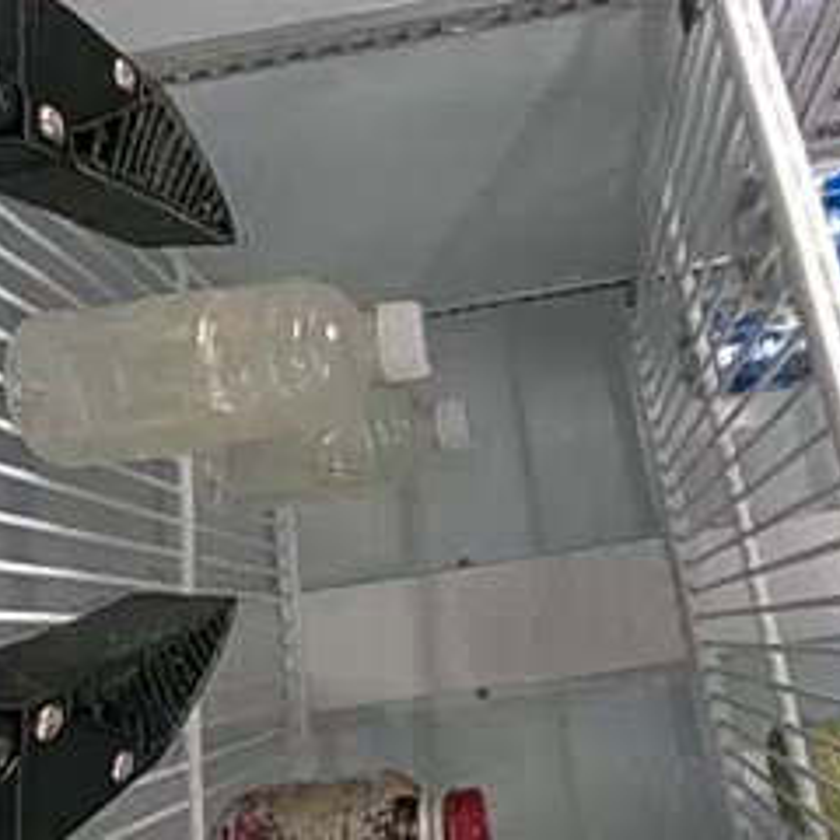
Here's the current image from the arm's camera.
After rotating the photo 90 degrees clockwise, is the white cap at (397, 316) lower or higher than the bottle at (159, 376)?
A: lower
B: higher
Answer:
A
In the horizontal range covered by the bottle at (159, 376) and the white cap at (397, 316), is the white cap at (397, 316) at the left or right end?
A: right
B: left
Answer:
A
